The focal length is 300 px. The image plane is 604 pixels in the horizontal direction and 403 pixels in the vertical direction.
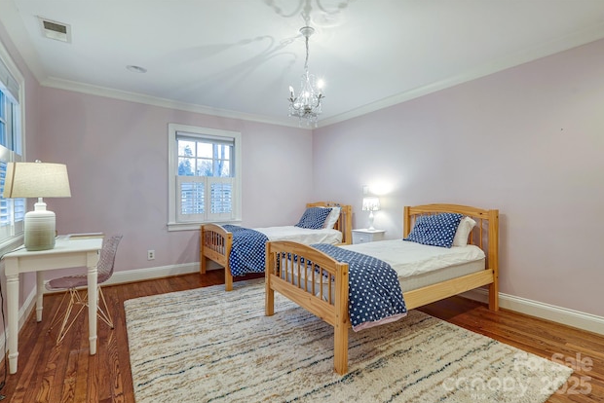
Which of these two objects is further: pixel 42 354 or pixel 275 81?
pixel 275 81

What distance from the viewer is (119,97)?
390 cm

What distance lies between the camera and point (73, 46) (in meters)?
2.71

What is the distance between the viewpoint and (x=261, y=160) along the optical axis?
5068 mm

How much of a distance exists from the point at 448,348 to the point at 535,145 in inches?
80.6

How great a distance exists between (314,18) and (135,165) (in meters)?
3.04

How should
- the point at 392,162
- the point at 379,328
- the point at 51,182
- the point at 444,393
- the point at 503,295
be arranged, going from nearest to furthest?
the point at 444,393
the point at 51,182
the point at 379,328
the point at 503,295
the point at 392,162

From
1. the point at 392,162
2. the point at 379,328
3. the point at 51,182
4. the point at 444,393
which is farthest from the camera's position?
the point at 392,162

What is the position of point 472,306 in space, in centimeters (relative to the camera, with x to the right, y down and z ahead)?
(179, 109, 314)

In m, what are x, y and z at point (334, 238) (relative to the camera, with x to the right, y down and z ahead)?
(0.48, 0.54, 4.44)

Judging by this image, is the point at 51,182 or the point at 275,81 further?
the point at 275,81

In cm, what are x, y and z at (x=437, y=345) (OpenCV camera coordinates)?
(104, 110, 229)

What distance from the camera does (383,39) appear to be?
2.57 meters

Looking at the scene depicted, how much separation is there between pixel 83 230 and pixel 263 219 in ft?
8.12

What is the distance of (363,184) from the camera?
4596 millimetres

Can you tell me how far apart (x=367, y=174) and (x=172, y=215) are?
2.89 meters

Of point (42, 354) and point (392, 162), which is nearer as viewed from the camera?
point (42, 354)

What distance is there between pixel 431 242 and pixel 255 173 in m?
2.97

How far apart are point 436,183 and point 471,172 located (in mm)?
419

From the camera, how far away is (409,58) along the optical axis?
2.94 metres

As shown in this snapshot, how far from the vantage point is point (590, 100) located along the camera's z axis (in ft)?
8.23

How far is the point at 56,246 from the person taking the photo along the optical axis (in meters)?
2.25

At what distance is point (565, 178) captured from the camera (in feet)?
8.66
